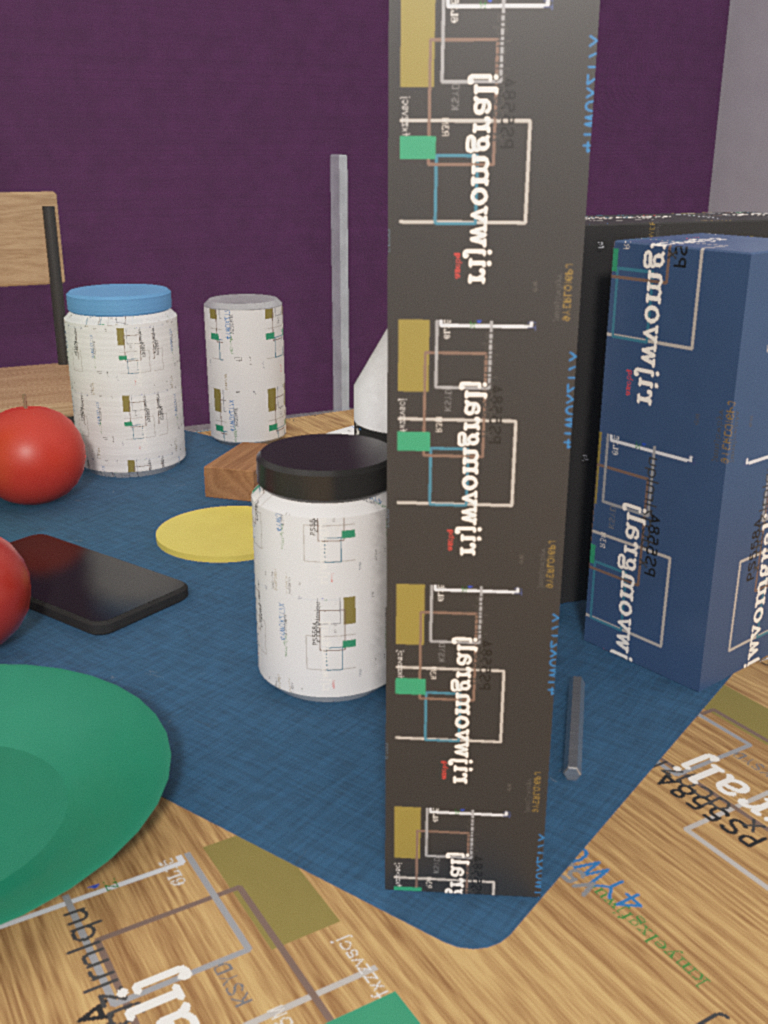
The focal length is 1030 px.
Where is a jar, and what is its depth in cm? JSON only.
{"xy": [321, 565], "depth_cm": 45.7}
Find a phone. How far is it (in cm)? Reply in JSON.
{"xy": [92, 586], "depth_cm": 59.1}
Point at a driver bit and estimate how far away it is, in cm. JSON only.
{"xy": [574, 729], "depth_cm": 45.2}
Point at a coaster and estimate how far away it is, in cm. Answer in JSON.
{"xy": [209, 535], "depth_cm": 68.0}
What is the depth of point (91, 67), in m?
3.201
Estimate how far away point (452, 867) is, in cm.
35.8
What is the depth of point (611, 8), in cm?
390.1
